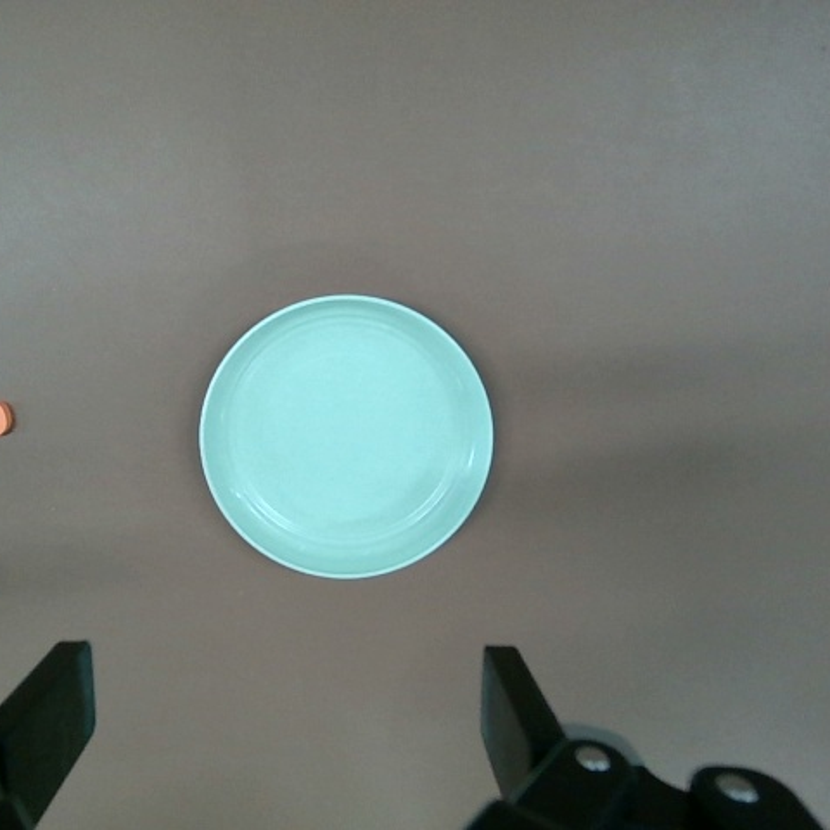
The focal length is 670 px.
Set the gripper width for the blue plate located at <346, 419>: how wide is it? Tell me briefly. roughly 19.8 centimetres
